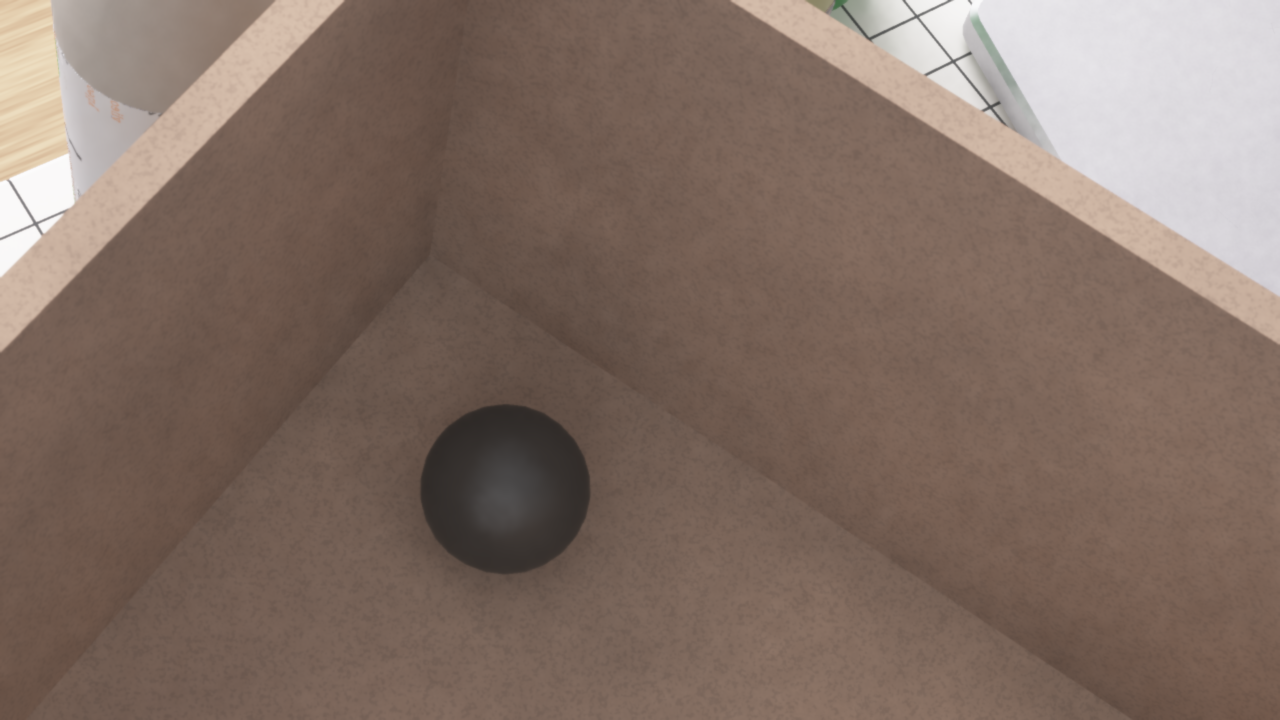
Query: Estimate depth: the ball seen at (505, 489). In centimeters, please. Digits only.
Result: 53.5
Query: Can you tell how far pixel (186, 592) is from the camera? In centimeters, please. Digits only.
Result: 55.2
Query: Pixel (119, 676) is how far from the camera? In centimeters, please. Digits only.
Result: 53.9
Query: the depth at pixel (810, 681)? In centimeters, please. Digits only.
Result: 56.8
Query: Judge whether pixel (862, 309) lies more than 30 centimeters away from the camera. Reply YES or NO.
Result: YES
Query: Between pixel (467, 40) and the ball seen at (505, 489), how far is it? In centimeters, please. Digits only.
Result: 10.8
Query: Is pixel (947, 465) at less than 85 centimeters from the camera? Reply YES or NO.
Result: YES
